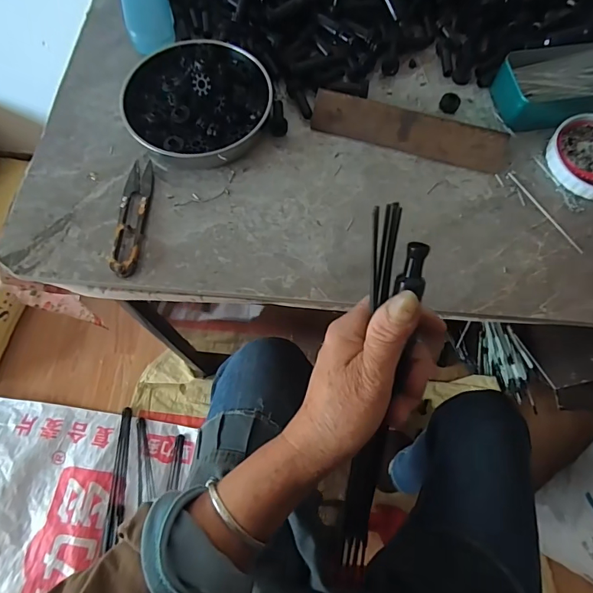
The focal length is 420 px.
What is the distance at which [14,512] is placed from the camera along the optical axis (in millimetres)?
1001

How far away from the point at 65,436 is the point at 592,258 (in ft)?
3.762

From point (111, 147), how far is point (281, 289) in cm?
22.3

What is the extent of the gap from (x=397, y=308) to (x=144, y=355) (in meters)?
1.030

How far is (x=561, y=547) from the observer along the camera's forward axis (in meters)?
0.903

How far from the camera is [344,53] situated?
0.454 m

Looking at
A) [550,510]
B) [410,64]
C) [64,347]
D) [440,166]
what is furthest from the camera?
[64,347]

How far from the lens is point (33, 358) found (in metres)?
1.131

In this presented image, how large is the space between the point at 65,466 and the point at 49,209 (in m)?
0.884

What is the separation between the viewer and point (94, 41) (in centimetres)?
46.4

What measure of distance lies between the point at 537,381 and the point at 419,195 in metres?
0.872

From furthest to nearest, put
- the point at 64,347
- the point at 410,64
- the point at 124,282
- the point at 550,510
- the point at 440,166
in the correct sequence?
the point at 64,347 > the point at 550,510 > the point at 410,64 > the point at 440,166 > the point at 124,282

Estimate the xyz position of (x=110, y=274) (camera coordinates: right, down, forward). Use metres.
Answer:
(-0.159, -0.019, 0.359)

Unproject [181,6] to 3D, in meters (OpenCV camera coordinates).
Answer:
(-0.128, -0.323, 0.468)

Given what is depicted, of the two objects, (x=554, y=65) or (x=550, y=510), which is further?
(x=550, y=510)

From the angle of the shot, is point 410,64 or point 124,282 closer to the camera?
point 124,282

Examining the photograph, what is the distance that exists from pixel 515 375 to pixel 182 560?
1.006 meters

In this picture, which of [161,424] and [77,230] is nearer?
[77,230]

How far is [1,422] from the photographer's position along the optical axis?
41.84 inches

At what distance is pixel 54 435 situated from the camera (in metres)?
1.047

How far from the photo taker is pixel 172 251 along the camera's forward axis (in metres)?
0.370

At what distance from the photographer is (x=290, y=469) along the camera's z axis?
0.258m

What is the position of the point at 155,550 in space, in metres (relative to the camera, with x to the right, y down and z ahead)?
(-0.082, 0.146, 0.243)
